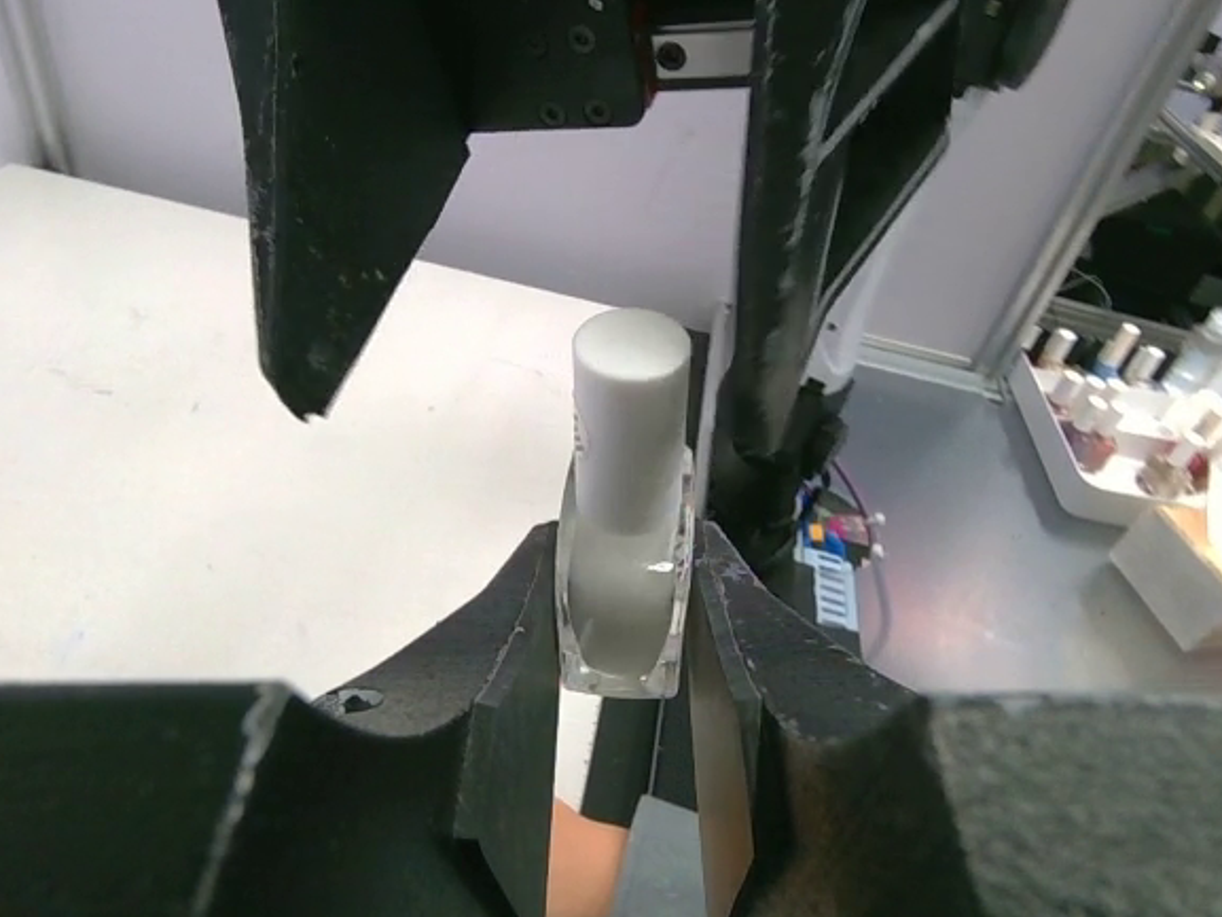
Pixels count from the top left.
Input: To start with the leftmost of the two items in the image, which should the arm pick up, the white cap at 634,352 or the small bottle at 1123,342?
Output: the white cap
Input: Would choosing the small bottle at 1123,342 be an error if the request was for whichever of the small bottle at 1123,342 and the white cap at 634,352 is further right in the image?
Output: no
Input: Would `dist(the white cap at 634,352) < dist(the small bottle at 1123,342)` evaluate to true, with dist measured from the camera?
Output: yes
